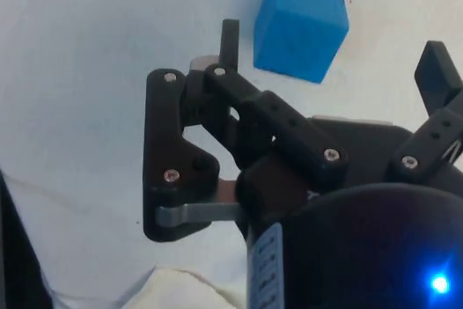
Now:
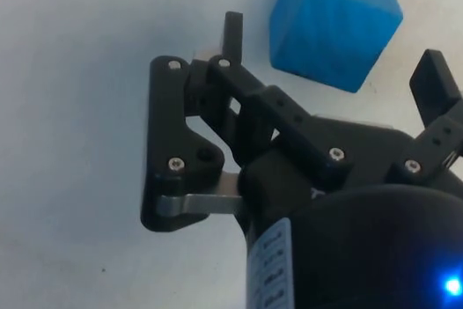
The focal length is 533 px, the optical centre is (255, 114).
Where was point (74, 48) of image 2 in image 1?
[104, 52]
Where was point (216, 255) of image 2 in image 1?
hidden
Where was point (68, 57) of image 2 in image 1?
[100, 59]
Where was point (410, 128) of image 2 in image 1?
[377, 104]
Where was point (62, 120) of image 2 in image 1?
[98, 105]
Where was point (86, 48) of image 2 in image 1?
[114, 52]
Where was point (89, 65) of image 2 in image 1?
[116, 64]
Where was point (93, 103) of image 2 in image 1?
[121, 92]
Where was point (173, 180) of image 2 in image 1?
moved
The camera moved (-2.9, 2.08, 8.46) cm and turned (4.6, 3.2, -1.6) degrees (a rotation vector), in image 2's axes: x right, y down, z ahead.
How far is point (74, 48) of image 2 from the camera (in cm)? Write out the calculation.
In image 1: (104, 52)
Lens distortion: small
Corrected for the turn = (104, 52) rotated by (-4.6, -3.2, 1.6) degrees = (74, 90)
Shift in y = 90 − 48 = 42 px
Pixels from centre = 90 − 114 = -24 px
Depth = (focal length × move down − pixels from centre × move ahead) ÷ shift = (533 × 2.08 − (-24) × 8.46) ÷ 42 = (1108.64 − (-203.04)) ÷ 42 = 1311.68 ÷ 42 = 31.2 cm
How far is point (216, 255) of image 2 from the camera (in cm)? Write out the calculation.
In image 1: hidden, so can't triangulate
Depth ≈ 44.5 cm
